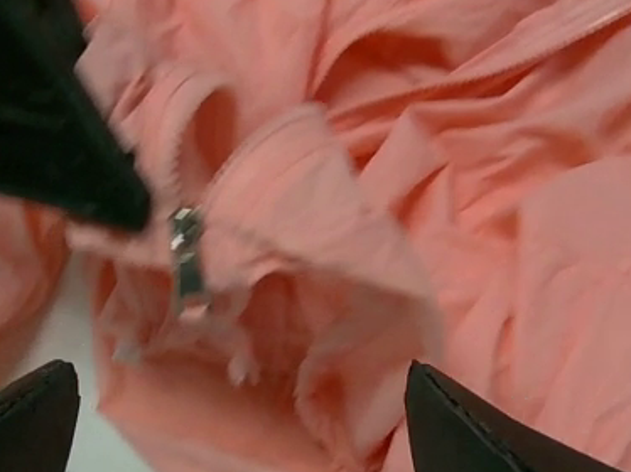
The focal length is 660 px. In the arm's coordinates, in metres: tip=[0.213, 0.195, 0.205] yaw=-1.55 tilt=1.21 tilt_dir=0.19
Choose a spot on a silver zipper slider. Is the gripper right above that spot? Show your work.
Silver zipper slider: at (191, 292)
Spot straight below the gripper: (386, 429)
Offset right in the picture ≈ -0.030 m
Offset up in the picture ≈ 0.031 m
Picture right, in the arm's axes = (cos(yaw), sin(yaw)) = (cos(-1.55), sin(-1.55)) = (0.021, -1.000)
Picture up, in the arm's axes = (-sin(yaw), cos(yaw)) = (1.000, 0.021)
Move = offset right · picture right + offset up · picture up = -0.030 · (0.021, -1.000) + 0.031 · (1.000, 0.021) = (0.030, 0.031) m
New position = tip + move = (0.213, 0.195) + (0.030, 0.031) = (0.243, 0.226) m
Length of the move = √(0.030² + 0.031²) = 0.043 m
Lined up (within 0.02 m)? 0.043 ≥ 0.02, so no
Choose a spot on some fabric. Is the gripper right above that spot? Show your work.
Fabric: at (442, 135)
Spot straight below the gripper: (386, 429)
Offset right in the picture ≈ 0.027 m
Offset up in the picture ≈ 0.146 m
Picture right, in the arm's axes = (cos(yaw), sin(yaw)) = (cos(-1.55), sin(-1.55)) = (0.021, -1.000)
Picture up, in the arm's axes = (-sin(yaw), cos(yaw)) = (1.000, 0.021)
Move = offset right · picture right + offset up · picture up = 0.027 · (0.021, -1.000) + 0.146 · (1.000, 0.021) = (0.147, -0.024) m
New position = tip + move = (0.213, 0.195) + (0.147, -0.024) = (0.360, 0.171) m
Length of the move = √(0.147² + (-0.024)²) = 0.149 m
Lined up (within 0.02 m)? 0.149 ≥ 0.02, so no
